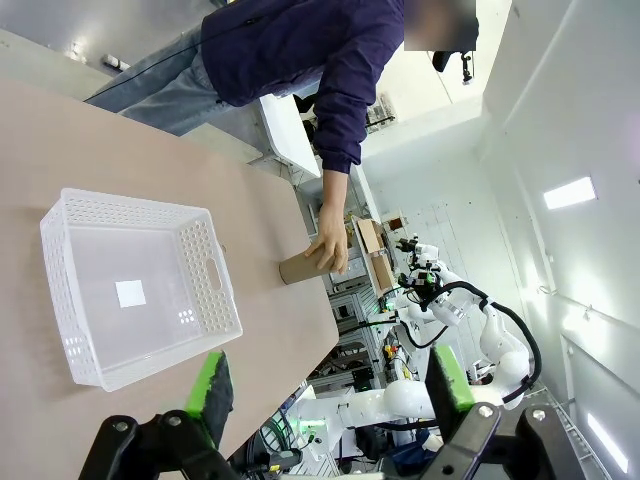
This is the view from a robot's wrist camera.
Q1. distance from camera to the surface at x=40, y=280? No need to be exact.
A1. Close to 37 centimeters.

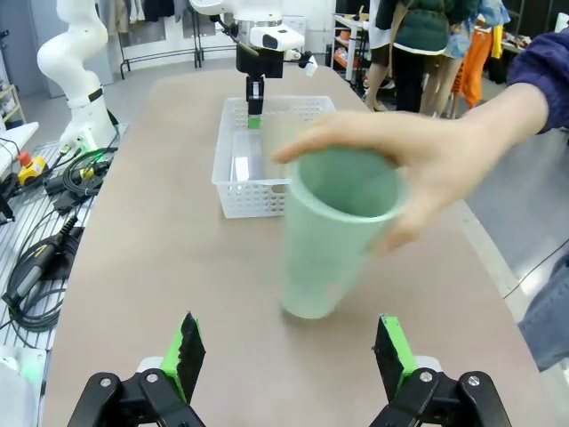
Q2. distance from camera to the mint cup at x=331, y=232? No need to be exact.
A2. Close to 21 centimeters.

